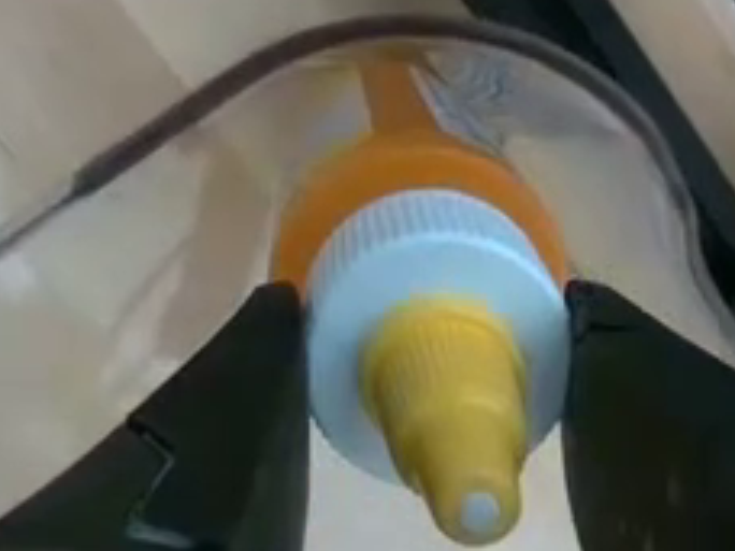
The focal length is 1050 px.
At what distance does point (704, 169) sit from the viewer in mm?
194

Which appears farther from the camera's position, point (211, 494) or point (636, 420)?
point (636, 420)

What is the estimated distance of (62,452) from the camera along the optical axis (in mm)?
220

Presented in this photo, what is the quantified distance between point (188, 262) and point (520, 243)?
11.4 centimetres

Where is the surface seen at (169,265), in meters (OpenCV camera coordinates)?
(-0.039, -0.002, 0.209)

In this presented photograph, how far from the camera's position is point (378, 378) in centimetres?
10.2

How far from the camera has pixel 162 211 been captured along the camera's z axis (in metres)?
0.204

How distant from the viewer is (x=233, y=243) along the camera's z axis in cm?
20.7

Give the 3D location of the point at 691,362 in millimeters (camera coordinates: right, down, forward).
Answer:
(27, 7, 89)

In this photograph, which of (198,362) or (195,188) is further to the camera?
(195,188)

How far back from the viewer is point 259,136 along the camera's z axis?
0.198 m

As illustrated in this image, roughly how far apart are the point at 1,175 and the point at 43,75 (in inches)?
0.84

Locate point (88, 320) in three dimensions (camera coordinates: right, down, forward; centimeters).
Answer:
(-5.6, 0.9, 21.1)

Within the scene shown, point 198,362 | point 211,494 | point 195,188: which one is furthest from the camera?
point 195,188

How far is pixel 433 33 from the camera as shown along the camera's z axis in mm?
193

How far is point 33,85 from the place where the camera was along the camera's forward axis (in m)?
0.194

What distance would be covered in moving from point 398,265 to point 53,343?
4.98 inches

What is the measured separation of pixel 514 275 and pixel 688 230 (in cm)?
10.6

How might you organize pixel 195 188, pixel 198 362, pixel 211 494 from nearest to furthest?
pixel 211 494 < pixel 198 362 < pixel 195 188

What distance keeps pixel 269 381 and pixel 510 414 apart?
0.96 inches

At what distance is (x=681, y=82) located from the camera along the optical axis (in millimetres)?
206
